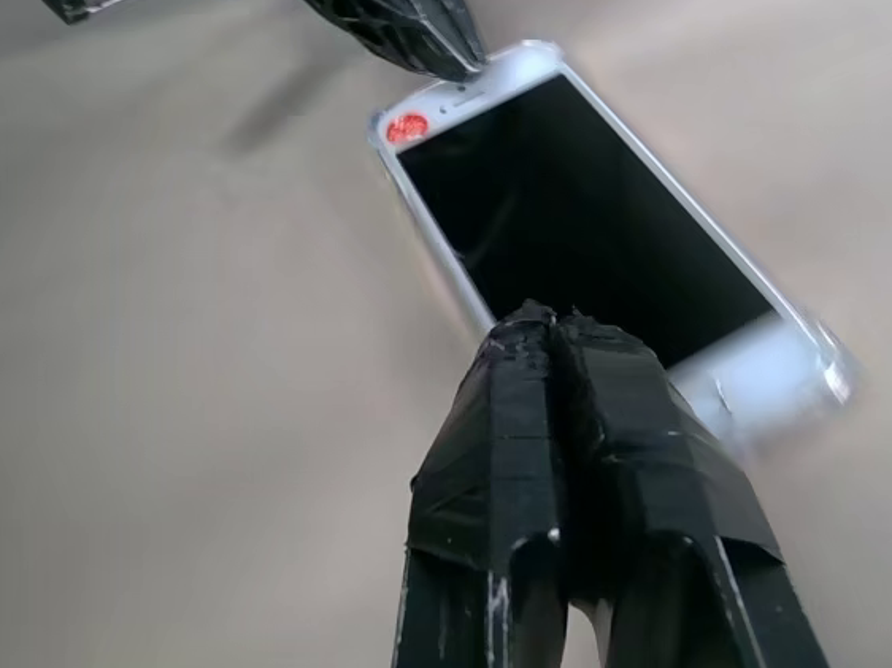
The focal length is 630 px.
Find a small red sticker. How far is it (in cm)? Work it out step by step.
Location: (407, 127)
Edges: (387, 138), (425, 119)
Size in pixels = sqrt((425 - 387)^2 + (138 - 119)^2) = 42 px
True size: about 1.1 cm
Distance from the camera = focal length * true size / size in pixels = 630 * 1.1 / 42 = 16.5 cm
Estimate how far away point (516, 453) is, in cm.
6.2
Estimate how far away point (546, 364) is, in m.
0.079
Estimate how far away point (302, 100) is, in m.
0.176
